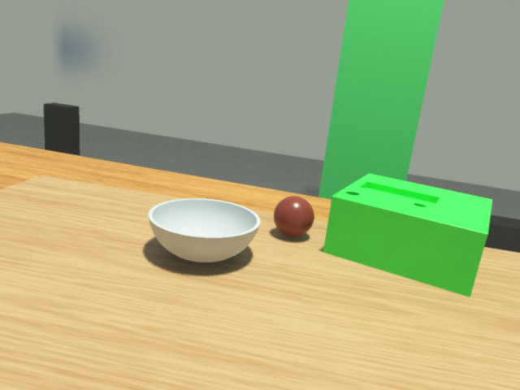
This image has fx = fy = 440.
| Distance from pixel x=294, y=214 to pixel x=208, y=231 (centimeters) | 8.7 centimeters |
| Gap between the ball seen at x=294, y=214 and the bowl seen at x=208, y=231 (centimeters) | 3.7 centimeters |
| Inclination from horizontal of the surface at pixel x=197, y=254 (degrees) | 54° |
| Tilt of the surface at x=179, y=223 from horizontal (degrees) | 53° |
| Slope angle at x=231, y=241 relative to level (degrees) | 77° |
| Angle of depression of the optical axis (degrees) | 17° |
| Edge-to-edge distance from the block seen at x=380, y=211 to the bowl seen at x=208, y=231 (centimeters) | 6.9 centimeters |
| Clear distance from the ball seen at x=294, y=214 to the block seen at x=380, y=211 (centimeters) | 2.2 centimeters |
